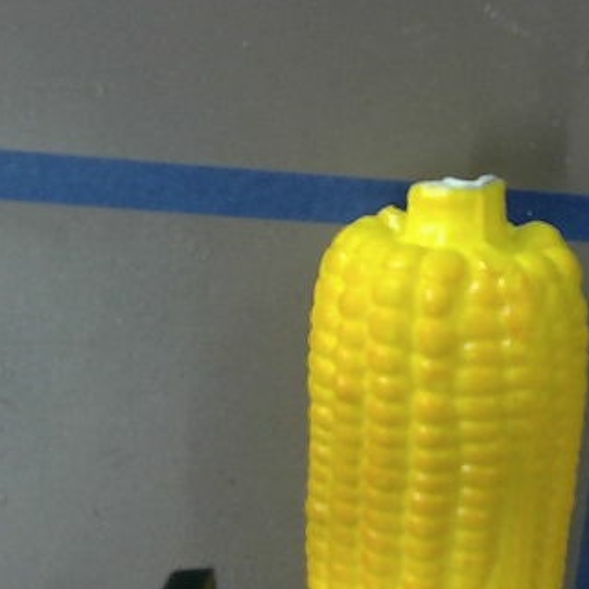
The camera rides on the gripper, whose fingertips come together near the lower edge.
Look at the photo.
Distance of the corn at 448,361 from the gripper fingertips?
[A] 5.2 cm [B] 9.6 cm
A

